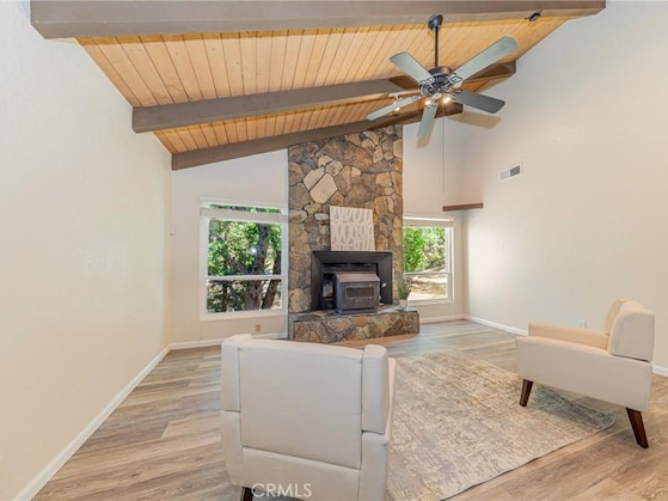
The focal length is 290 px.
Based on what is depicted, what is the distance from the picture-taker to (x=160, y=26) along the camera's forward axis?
165cm

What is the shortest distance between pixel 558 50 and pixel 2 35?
5.61m

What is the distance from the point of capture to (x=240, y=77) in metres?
2.64

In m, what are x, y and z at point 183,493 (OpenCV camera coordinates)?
(-0.79, 1.28, 1.58)

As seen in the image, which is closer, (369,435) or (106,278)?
(369,435)

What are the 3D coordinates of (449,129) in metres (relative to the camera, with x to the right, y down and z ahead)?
(2.33, -2.40, 5.71)

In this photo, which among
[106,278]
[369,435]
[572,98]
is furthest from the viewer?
[572,98]

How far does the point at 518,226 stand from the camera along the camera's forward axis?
4.58 meters

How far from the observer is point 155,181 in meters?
3.41

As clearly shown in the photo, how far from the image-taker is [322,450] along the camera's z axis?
126 centimetres

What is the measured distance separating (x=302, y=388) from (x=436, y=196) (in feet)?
17.1

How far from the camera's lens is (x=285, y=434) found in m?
1.30

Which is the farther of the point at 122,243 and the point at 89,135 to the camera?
the point at 122,243

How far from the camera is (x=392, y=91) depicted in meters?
3.43

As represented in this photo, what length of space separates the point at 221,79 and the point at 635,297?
16.1 ft

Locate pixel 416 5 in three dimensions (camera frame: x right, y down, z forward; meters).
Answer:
(0.61, -1.78, 2.09)

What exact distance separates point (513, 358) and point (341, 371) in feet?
10.7

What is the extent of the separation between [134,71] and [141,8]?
0.84 m

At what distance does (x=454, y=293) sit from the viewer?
5694 millimetres

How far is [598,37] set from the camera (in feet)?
11.4

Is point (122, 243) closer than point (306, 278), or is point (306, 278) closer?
point (122, 243)

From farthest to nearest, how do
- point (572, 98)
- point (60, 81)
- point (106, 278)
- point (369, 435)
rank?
point (572, 98) → point (106, 278) → point (60, 81) → point (369, 435)

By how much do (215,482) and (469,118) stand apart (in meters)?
6.32
